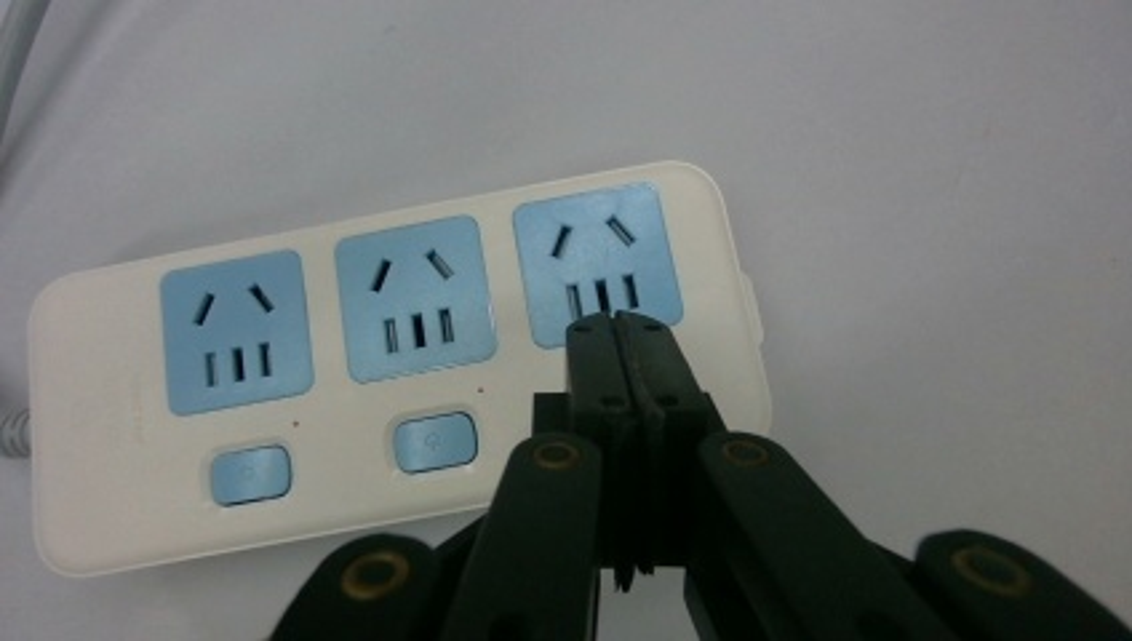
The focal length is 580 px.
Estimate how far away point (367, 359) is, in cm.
12.9
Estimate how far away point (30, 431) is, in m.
0.138
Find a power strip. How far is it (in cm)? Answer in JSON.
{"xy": [289, 380], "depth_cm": 12.9}
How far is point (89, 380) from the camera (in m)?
0.131
